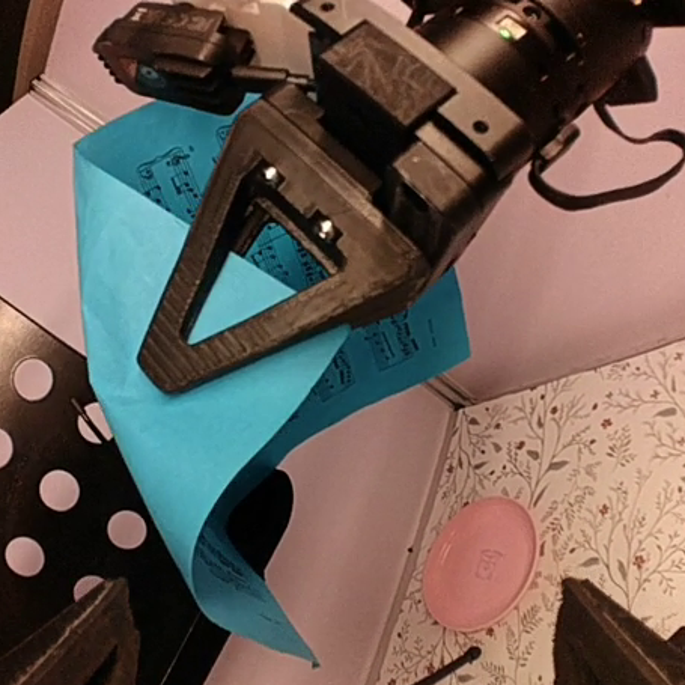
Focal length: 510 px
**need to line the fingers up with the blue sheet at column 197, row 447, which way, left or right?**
The answer is left.

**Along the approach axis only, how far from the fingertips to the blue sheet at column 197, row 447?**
5 cm along the approach axis.

